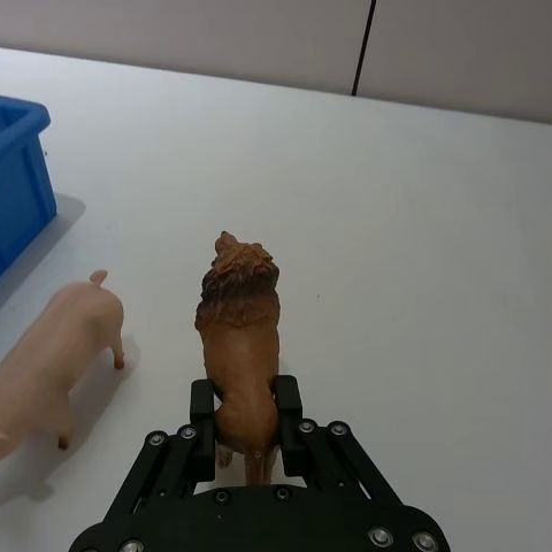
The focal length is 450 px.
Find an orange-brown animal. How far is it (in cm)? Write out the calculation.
Pixel: (237, 319)
Edges: (204, 358), (278, 359)
Size in the image = √((278 − 204)² + (359 − 358)²) = 74 px
Real size ≈ 2.7 cm
Distance from the camera = focal length × real size ÷ size in the image = 450 × 2.7 ÷ 74 = 16.4 cm
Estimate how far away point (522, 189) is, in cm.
34.4
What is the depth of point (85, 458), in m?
0.19
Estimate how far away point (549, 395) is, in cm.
21.7
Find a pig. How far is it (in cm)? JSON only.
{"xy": [22, 399], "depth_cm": 16.2}
